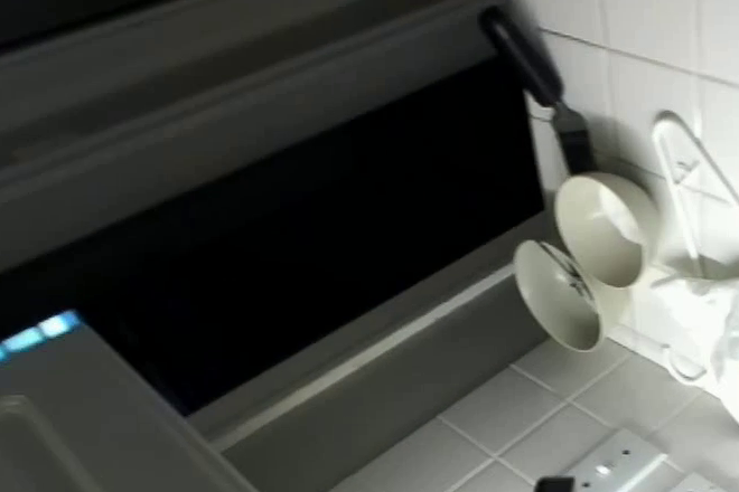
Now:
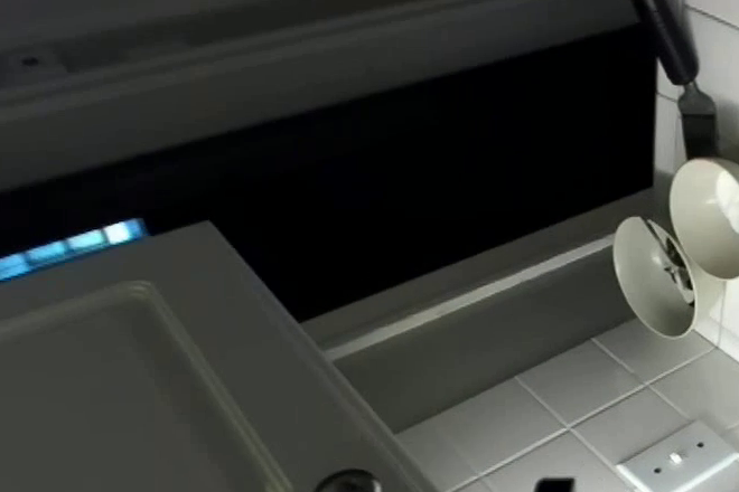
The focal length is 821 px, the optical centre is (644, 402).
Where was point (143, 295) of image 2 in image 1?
[19, 410]
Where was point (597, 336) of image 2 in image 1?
[515, 361]
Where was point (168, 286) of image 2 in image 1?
[39, 392]
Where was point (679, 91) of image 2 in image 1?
[550, 112]
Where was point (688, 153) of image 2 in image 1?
[570, 171]
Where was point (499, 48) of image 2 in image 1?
[394, 86]
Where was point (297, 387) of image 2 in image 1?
[172, 474]
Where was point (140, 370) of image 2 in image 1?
[13, 483]
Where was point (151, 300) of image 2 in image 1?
[22, 409]
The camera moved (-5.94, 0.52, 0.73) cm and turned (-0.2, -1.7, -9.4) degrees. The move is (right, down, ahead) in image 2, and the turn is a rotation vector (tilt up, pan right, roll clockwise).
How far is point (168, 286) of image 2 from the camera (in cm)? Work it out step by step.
Same point in image 1: (39, 392)
Lens distortion: small
With the camera's turn undone = (39, 392) rotated by (0.2, 1.7, 9.4) degrees = (85, 295)
Shift in x = 85 − 168 = -83 px
Pixels from centre = 85 − 644 = -559 px
Depth = (focal length × move right − pixels from centre × move ahead) / shift = (821 × (-5.94) − (-559) × 0.73) / (-83) = (-4876.74 − (-408.07)) / (-83) = -4468.67 / (-83) = 53.8 cm
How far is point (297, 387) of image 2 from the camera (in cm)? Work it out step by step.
Same point in image 1: (172, 474)
Lens distortion: small
With the camera's turn undone = (172, 474) rotated by (0.2, 1.7, 9.4) degrees = (199, 395)
Shift in x = 199 − 297 = -98 px
Pixels from centre = 199 − 644 = -445 px
Depth = (focal length × move right − pixels from centre × move ahead) / shift = (821 × (-5.94) − (-445) × 0.73) / (-98) = (-4876.74 − (-324.85)) / (-98) = -4551.89 / (-98) = 46.4 cm
